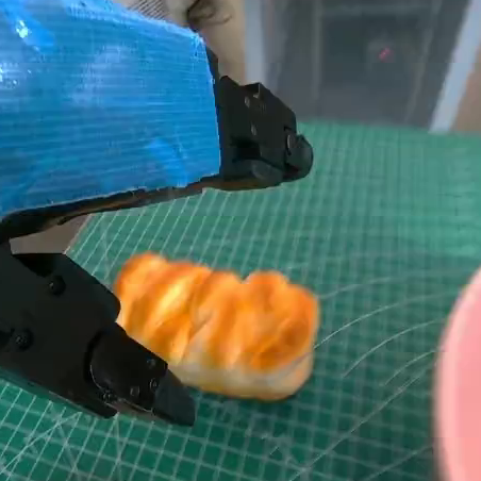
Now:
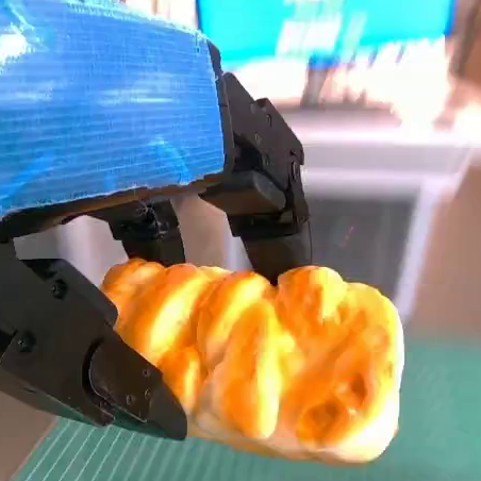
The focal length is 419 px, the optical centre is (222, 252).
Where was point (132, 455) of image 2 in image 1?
[171, 238]
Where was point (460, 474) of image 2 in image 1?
out of view
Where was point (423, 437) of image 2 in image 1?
[473, 207]
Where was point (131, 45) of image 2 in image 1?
moved
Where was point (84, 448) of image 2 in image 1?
[125, 234]
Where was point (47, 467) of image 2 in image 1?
[93, 251]
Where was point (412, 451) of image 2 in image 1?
[459, 220]
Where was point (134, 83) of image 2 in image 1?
moved
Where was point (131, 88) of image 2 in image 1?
moved
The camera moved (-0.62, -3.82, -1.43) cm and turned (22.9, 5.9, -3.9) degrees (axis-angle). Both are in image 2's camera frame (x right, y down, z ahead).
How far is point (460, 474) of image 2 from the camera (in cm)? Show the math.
Match in image 1: out of view, so can't triangulate
Depth by eye ≈ 26.9 cm
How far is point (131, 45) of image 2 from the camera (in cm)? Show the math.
Match in image 1: it moved, so can't triangulate
Depth by eye ≈ 6.8 cm
